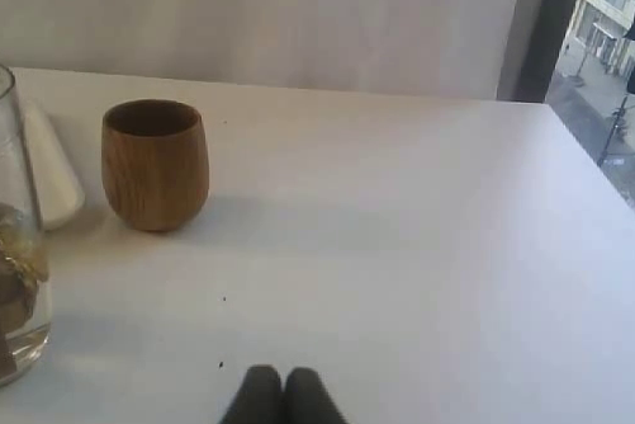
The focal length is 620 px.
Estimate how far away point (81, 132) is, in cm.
60.1
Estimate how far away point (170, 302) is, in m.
0.399
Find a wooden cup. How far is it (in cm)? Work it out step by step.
Position in the image: (155, 164)
Edge pixels: (155, 99), (155, 231)
Span in the image = 231 − 99 = 132 px
True span ≈ 9.6 cm
Depth = focal length × true span ÷ span in the image = 620 × 9.6 ÷ 132 = 45.1 cm
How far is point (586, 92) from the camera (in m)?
2.690
